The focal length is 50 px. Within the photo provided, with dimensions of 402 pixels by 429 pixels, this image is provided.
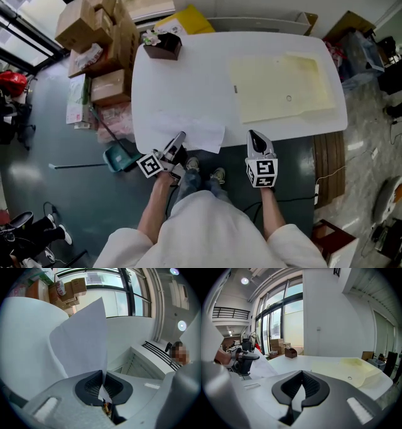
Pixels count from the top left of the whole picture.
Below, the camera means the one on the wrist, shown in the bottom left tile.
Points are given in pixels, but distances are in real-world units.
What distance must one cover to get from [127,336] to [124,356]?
0.941 m

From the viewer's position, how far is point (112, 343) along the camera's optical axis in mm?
1416

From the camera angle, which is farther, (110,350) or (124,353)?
(124,353)

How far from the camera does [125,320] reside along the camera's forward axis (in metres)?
1.142

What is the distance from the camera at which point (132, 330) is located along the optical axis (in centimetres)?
138.1

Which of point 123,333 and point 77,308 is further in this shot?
point 123,333

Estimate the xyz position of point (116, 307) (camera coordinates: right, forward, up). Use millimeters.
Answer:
(476, 1158, 1244)

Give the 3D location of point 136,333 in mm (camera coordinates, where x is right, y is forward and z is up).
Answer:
(1354, 1522, 523)

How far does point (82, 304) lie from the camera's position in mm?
914

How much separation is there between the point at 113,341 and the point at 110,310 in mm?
934

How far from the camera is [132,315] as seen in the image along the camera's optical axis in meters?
1.336

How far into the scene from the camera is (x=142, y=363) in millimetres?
1566

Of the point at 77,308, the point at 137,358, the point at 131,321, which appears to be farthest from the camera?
the point at 137,358

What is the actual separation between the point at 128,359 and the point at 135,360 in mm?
382

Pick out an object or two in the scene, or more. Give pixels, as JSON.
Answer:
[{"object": "paper", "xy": [83, 339]}]

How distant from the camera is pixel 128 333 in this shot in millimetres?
1396

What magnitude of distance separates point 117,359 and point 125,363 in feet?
2.797

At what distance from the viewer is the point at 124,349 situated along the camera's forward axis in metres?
1.717
